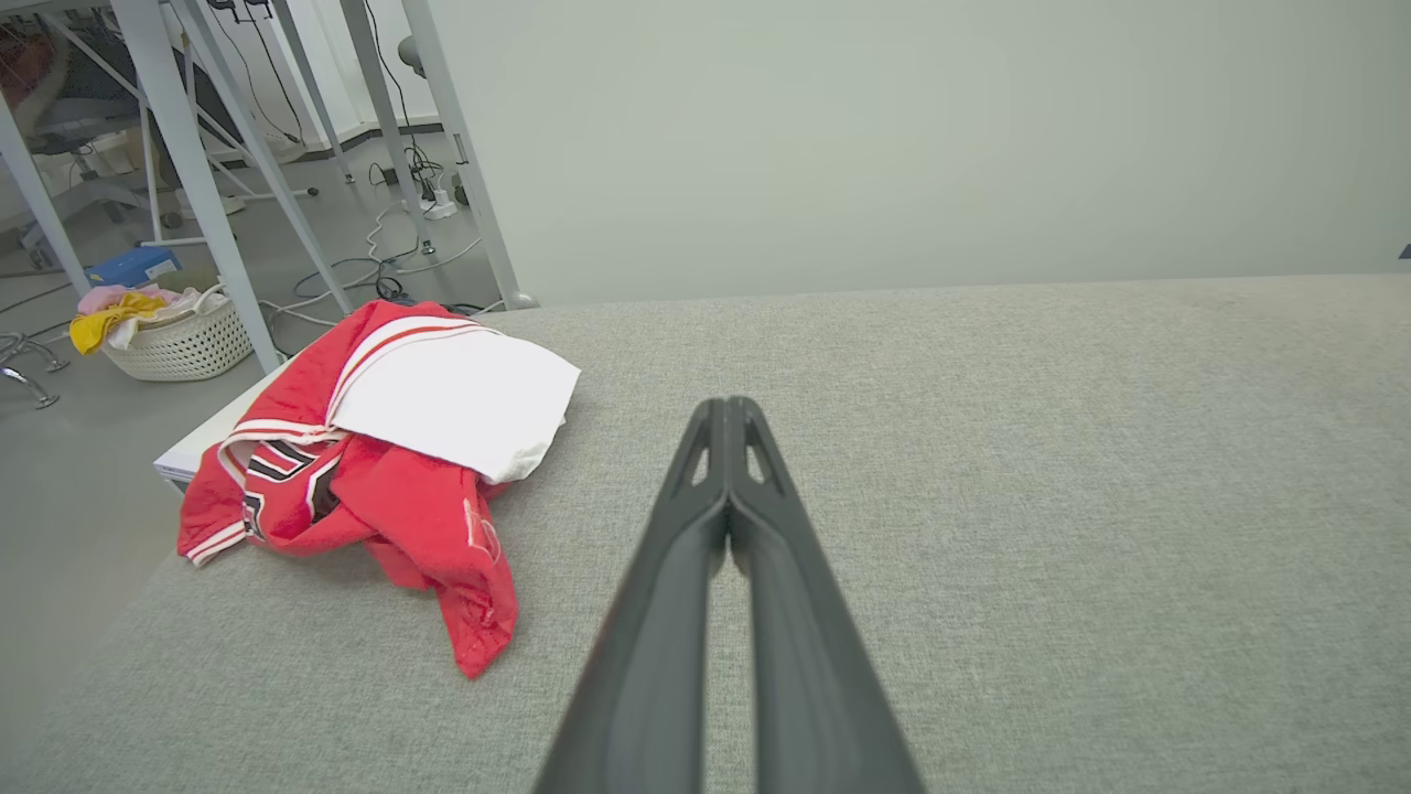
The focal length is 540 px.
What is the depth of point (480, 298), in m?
1.305
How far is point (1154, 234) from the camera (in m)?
0.620
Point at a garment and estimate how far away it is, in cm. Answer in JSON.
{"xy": [305, 489], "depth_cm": 24.9}
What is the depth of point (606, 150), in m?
0.619
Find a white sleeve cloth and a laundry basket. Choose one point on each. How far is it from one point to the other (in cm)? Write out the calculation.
White sleeve cloth: pixel (463, 395), depth ~ 28.4 cm
Laundry basket: pixel (189, 349), depth ~ 104.3 cm
Gap in the image plane ~ 90.7 cm
Depth gap = 104.3 - 28.4 = 75.9 cm
Total distance = sqrt(gap in the image plane**2 + depth gap**2) = sqrt(90.7**2 + 75.9**2) = 118.3 cm
